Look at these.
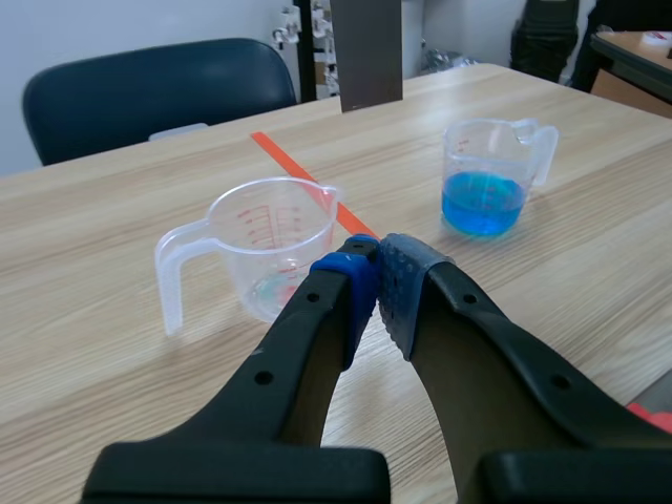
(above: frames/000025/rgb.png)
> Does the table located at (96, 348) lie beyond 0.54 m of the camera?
nope
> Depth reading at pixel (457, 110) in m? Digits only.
0.664
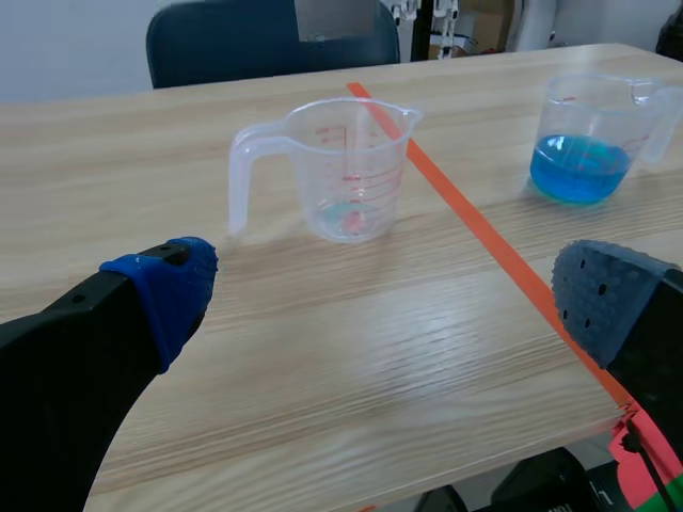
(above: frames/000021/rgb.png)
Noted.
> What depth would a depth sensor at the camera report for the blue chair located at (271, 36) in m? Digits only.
0.723
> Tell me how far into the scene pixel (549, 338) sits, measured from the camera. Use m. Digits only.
0.263
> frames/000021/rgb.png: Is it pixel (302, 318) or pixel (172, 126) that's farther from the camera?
pixel (172, 126)
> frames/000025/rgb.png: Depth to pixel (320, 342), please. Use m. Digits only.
0.074
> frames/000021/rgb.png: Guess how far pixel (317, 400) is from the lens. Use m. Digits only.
0.232
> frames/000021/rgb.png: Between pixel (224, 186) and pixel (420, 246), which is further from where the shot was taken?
pixel (224, 186)
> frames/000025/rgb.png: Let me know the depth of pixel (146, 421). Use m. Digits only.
0.268
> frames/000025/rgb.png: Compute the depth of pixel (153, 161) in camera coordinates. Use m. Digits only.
0.552
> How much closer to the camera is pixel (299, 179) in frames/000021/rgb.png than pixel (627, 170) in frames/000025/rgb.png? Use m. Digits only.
0.206
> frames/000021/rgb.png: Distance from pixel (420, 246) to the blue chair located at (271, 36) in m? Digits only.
0.576
